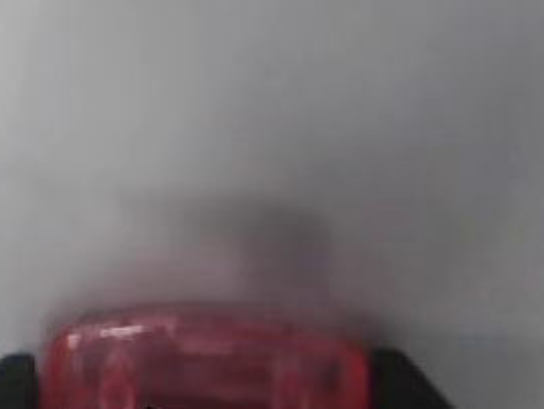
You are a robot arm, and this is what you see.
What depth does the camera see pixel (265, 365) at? approx. 10.8 cm
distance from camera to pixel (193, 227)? approx. 11.4 cm
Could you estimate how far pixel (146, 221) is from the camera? approx. 11.3 cm
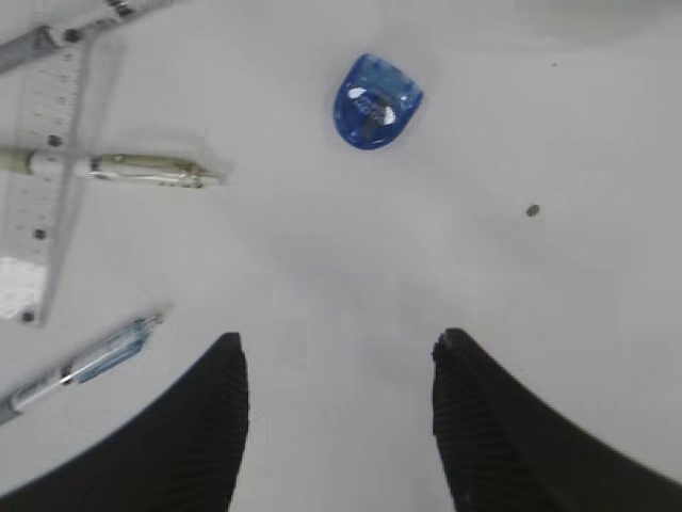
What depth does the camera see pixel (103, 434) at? approx. 30.5 cm
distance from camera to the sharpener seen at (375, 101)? approx. 24.4 cm
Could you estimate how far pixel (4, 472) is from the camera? approx. 31.1 cm
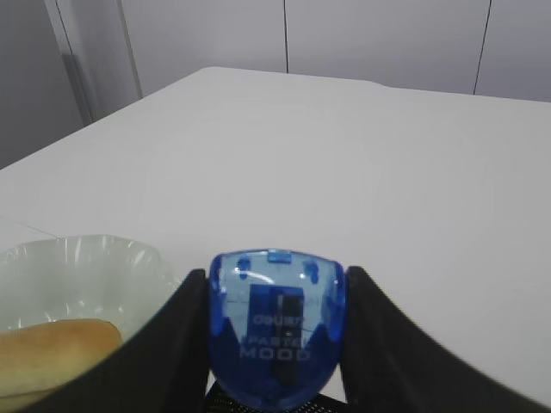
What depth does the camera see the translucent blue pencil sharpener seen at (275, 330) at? approx. 10.9 cm
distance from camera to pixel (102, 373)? approx. 7.0 cm
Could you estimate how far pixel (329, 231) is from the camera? approx. 45.9 cm
